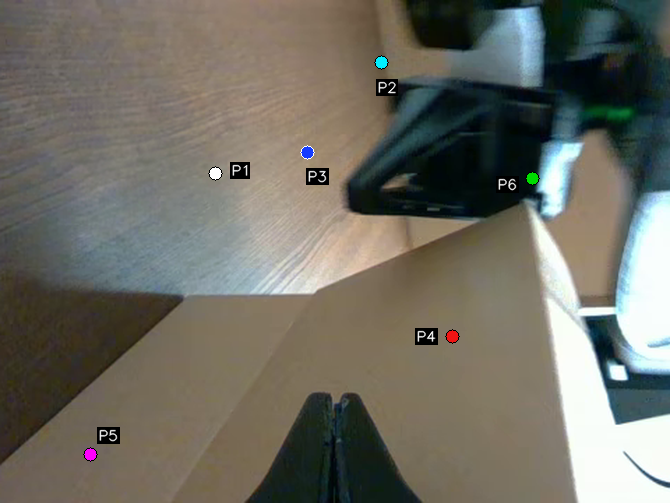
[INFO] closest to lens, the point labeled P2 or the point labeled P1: point labeled P1
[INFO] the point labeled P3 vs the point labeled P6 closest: point labeled P6
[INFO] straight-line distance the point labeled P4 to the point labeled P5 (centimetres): 15.6
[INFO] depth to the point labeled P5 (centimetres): 18.6
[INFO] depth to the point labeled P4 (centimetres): 13.4
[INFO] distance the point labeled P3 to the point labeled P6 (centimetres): 32.9
